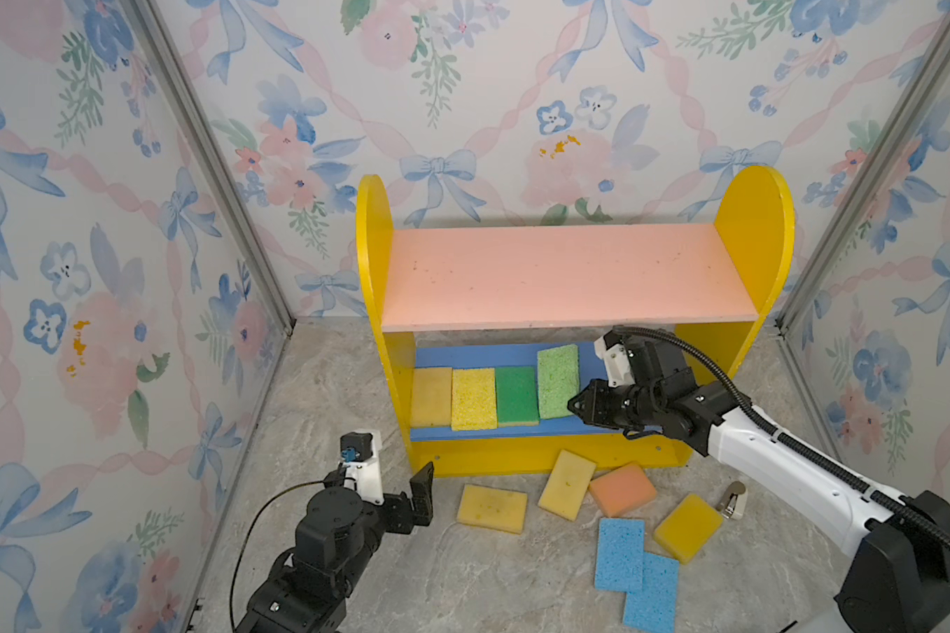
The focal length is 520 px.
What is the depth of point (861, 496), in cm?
47.5
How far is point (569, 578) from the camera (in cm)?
86.4
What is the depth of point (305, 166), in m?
0.97
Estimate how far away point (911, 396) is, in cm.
89.2
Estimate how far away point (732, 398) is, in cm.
57.3
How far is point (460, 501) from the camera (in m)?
0.93
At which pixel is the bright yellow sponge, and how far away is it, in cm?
(474, 402), 89.2 cm
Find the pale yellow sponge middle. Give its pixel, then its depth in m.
(431, 386), 0.909 m
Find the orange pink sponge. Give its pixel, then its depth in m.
(621, 490), 0.945 m
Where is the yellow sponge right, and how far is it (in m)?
(687, 531), 0.906 m
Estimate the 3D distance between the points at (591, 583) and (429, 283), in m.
0.54
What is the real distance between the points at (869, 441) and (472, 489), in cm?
75.8
